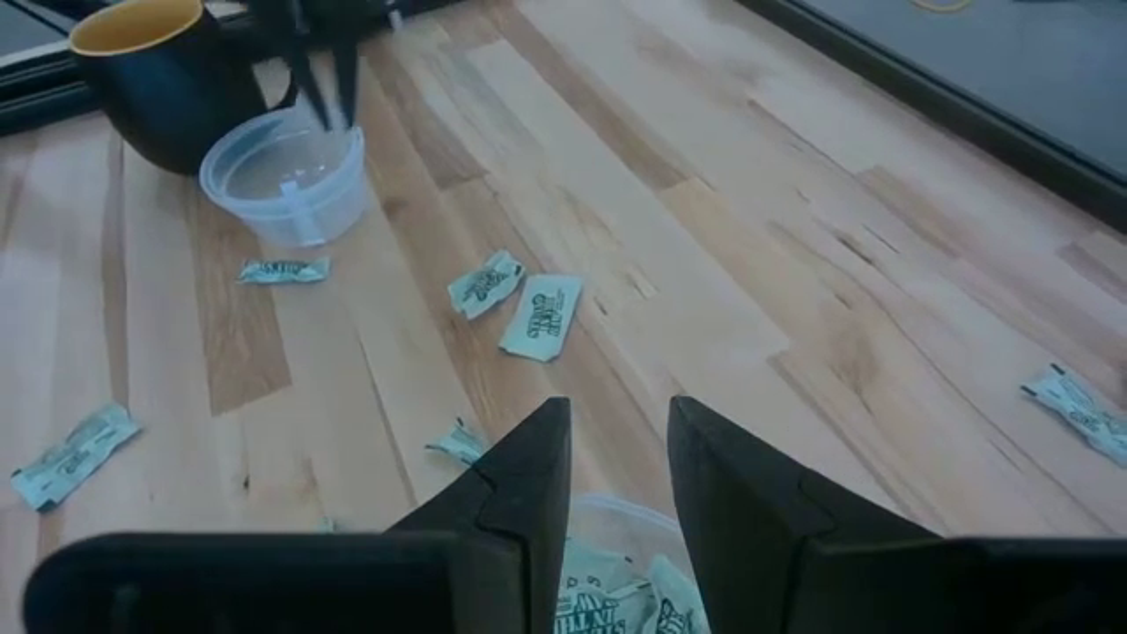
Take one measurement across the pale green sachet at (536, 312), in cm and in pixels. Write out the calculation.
Actual size ≈ 3.4 cm
Edges: (518, 306), (570, 323)
Size in the image = √((570 - 518)² + (323 - 306)²) = 55 px
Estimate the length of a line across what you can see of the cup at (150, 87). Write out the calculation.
Actual size ≈ 9.9 cm
Edges: (111, 119), (220, 33)
Size in the image = √((220 - 111)² + (119 - 33)²) = 139 px
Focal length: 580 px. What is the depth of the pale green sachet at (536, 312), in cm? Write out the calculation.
Distance = focal length · actual size / size in the image = 580 · 3.4 / 55 = 35.9 cm
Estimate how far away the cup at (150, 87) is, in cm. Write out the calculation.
Distance = focal length · actual size / size in the image = 580 · 9.9 / 139 = 41.3 cm
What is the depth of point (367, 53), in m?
0.564
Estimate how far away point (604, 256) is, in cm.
37.6
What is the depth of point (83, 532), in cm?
28.5
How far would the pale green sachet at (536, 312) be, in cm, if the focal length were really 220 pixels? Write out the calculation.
Distance = focal length · actual size / size in the image = 220 · 3.4 / 55 = 13.6 cm
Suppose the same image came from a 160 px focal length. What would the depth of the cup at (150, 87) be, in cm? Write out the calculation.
Distance = focal length · actual size / size in the image = 160 · 9.9 / 139 = 11.4 cm
